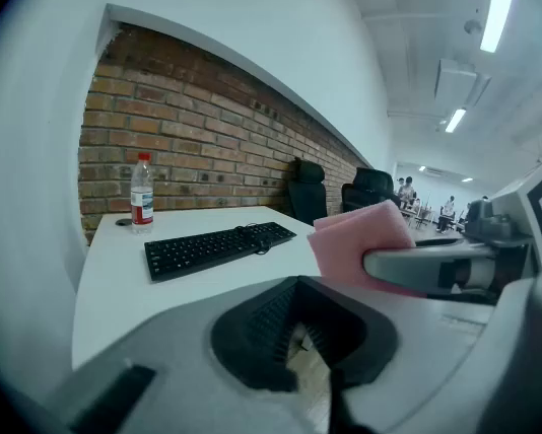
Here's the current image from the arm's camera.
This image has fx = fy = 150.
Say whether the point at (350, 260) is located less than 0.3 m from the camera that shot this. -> Yes
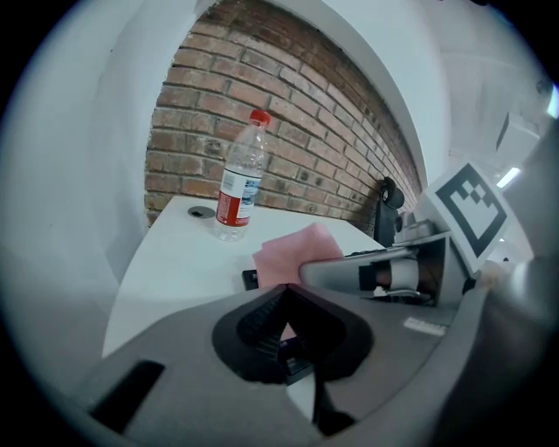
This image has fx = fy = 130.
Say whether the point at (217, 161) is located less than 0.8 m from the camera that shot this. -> Yes
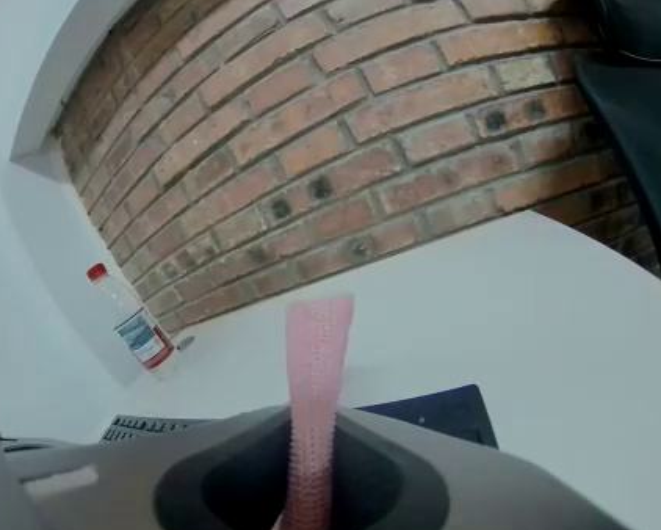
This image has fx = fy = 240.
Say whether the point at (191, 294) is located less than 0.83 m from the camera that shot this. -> Yes
